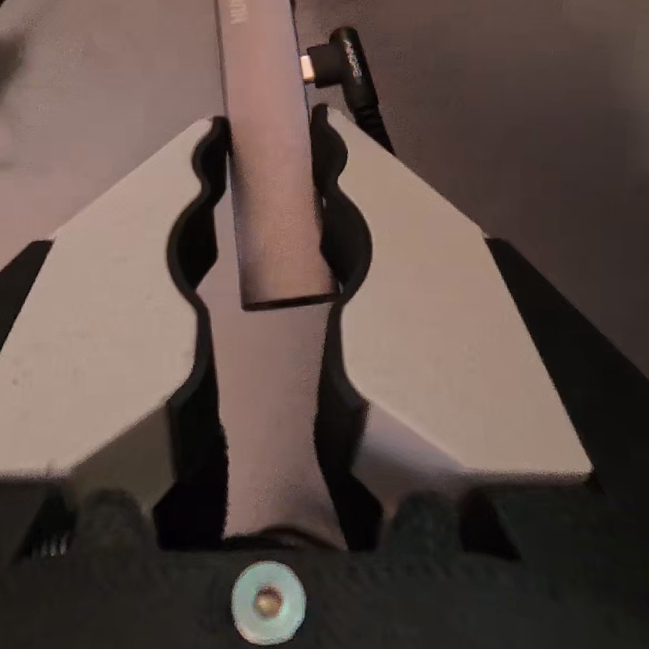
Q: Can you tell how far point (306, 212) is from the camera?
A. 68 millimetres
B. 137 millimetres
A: B.
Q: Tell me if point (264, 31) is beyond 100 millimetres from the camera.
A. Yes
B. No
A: A.
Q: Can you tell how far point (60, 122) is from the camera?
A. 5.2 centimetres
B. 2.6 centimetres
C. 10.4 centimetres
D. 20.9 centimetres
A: D.
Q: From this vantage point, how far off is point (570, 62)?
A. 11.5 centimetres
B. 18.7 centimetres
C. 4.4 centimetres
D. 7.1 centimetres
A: B.
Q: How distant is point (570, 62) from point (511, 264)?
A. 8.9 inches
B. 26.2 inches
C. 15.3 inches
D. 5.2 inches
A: D.
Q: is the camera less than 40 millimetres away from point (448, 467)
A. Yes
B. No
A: B.
